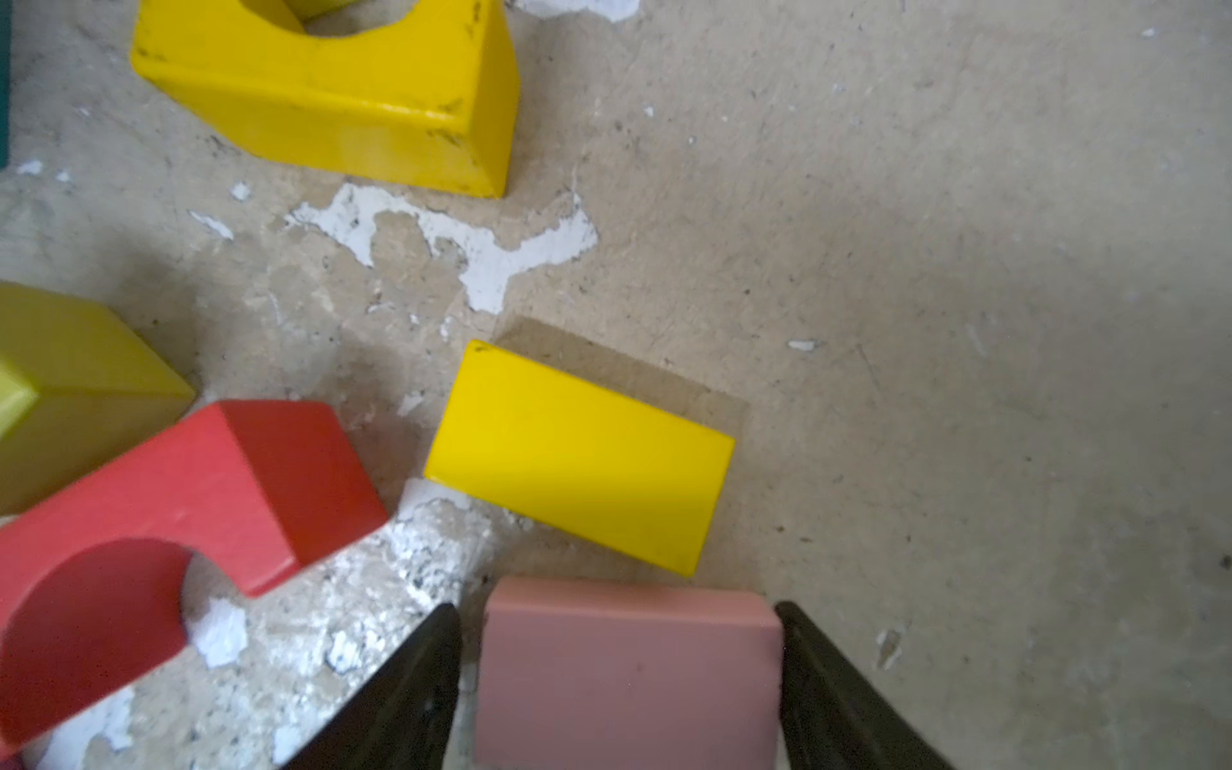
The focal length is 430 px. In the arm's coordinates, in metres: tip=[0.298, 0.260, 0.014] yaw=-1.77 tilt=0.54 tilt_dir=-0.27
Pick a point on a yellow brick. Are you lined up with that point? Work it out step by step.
Yellow brick: at (554, 447)
Spot straight below the gripper: (609, 618)
Gap right in the image ~ -0.012 m
Gap up in the image ~ 0.037 m
Image right, in the arm's axes = (cos(yaw), sin(yaw)) = (cos(-1.77), sin(-1.77)) = (-0.198, -0.980)
Image up, in the arm's axes = (-sin(yaw), cos(yaw)) = (0.980, -0.198)
Move = gap right * image right + gap up * image up = -0.012 * (-0.198, -0.980) + 0.037 * (0.980, -0.198) = (0.039, 0.004) m
New position = tip + move = (0.298, 0.260) + (0.039, 0.004) = (0.337, 0.264) m
Length of the move = sqrt(0.039**2 + 0.004**2) = 0.039 m
Lined up (within 0.02 m)? 0.039 >= 0.02, so no
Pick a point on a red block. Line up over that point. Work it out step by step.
Red block: at (246, 487)
Spot straight below the gripper: (609, 618)
Gap right in the image ~ -0.060 m
Gap up in the image ~ 0.033 m
Image right, in the arm's axes = (cos(yaw), sin(yaw)) = (cos(-1.77), sin(-1.77)) = (-0.198, -0.980)
Image up, in the arm's axes = (-sin(yaw), cos(yaw)) = (0.980, -0.198)
Move = gap right * image right + gap up * image up = -0.060 * (-0.198, -0.980) + 0.033 * (0.980, -0.198) = (0.044, 0.052) m
New position = tip + move = (0.298, 0.260) + (0.044, 0.052) = (0.342, 0.312) m
Length of the move = sqrt(0.044**2 + 0.052**2) = 0.068 m
Already lined up (within 0.02 m)? 0.068 >= 0.02, so no
